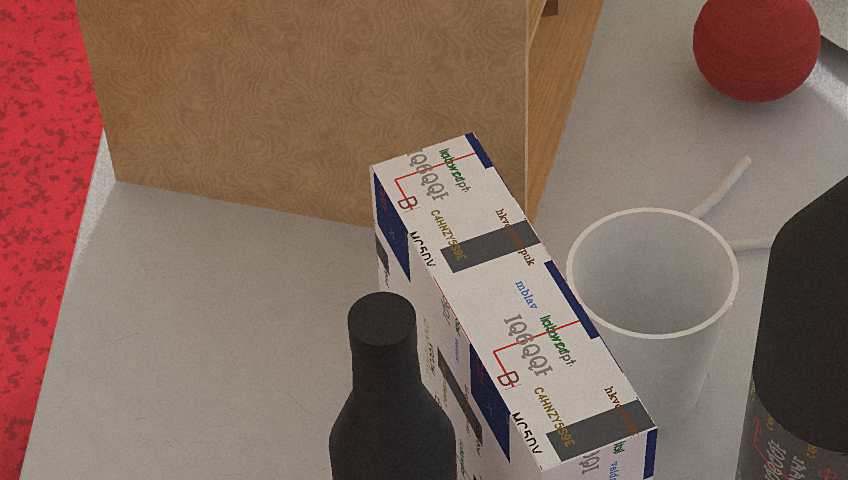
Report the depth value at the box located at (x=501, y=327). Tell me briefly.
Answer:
Estimated at 916 millimeters.
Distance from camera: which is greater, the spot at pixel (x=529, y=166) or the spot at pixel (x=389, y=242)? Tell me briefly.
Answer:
The spot at pixel (x=529, y=166) is further.
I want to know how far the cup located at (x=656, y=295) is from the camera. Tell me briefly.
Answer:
I'd estimate 1076 millimeters.
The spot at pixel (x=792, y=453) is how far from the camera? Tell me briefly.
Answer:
Looks like 880 millimeters.
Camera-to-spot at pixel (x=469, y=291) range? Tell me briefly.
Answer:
Looks like 932 millimeters.
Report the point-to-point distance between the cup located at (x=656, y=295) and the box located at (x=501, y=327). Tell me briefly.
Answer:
Close to 186 millimeters.
